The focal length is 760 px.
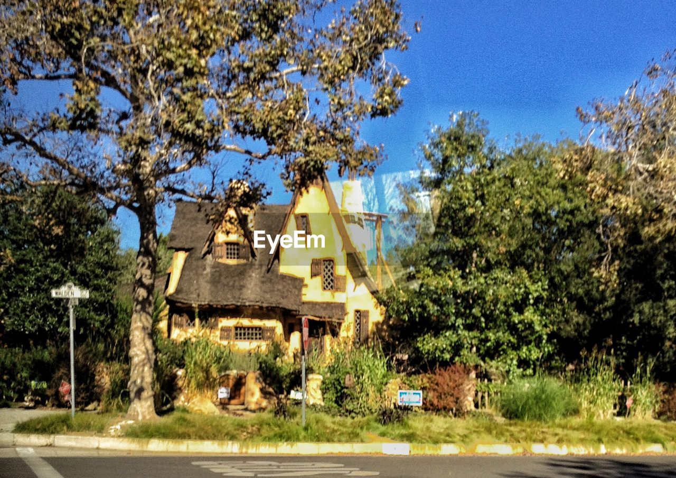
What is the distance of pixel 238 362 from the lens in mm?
24688

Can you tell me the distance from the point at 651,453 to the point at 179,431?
10428 mm

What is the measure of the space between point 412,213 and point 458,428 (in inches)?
462

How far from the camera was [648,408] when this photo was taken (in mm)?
19984

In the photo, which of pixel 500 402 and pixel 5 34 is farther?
pixel 500 402

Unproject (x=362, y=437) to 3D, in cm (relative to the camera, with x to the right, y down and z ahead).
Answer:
(52, 419, 1598)

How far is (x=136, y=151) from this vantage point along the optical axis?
15039 millimetres

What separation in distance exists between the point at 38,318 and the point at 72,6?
50.5 ft

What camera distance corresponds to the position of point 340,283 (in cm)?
3909

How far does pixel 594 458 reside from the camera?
15.7 meters

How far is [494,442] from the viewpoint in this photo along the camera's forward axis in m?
16.5

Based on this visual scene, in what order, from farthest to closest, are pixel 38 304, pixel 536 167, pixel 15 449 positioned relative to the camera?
pixel 536 167, pixel 38 304, pixel 15 449

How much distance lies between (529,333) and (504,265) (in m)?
2.09

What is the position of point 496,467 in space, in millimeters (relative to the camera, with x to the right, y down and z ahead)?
(2830, 4064, 13484)

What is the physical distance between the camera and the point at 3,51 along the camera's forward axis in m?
15.6

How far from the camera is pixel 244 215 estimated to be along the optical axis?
63.1 feet

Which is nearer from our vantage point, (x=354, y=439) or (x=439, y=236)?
(x=354, y=439)

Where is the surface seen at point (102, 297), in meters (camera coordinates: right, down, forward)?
(-8.91, 2.23, 28.58)

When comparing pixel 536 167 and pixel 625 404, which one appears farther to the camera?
pixel 536 167

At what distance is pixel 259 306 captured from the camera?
35875mm

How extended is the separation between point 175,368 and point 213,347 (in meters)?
1.34

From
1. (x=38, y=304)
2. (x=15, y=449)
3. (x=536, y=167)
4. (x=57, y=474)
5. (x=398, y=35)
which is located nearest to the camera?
(x=57, y=474)

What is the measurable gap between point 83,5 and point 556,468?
42.1 feet
